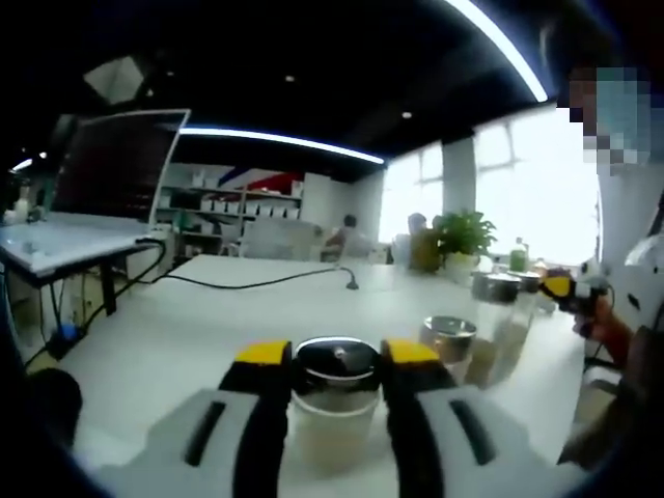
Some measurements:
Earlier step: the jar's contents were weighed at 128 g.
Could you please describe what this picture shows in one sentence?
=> A gripper with yellow-tipped black jaws is positioned around a lidded jar on a white table, with more containers, a green plant, people and bright windows in the room beyond.
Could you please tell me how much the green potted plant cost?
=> Sorry, the photo can't tell me that.
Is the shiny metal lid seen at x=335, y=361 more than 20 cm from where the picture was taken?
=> Nope.
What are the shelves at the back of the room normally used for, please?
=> Storing and organising items.
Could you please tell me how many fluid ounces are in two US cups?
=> Two US cups equal 16 US fluid ounces.
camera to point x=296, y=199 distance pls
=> About 523 cm.
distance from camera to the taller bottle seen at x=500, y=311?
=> About 15 cm.
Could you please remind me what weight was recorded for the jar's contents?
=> The recorded weight was 128 g.
